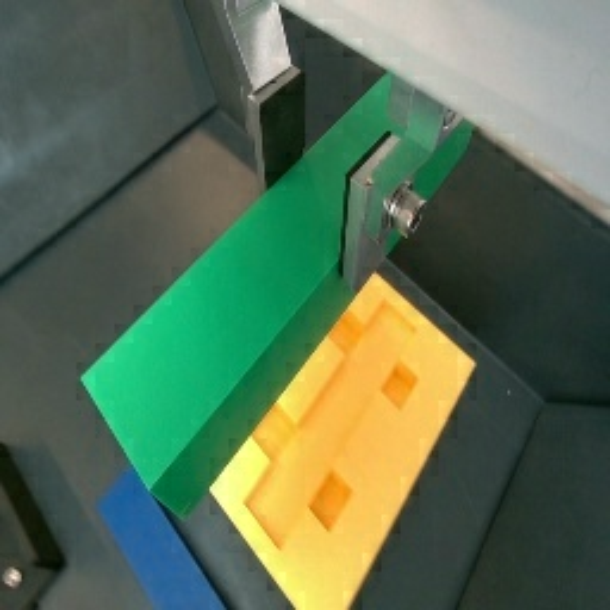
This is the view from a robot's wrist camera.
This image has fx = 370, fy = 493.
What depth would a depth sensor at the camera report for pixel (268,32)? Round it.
Roughly 13 cm.
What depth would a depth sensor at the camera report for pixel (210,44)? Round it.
Roughly 51 cm.
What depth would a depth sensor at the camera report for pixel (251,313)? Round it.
Roughly 13 cm.
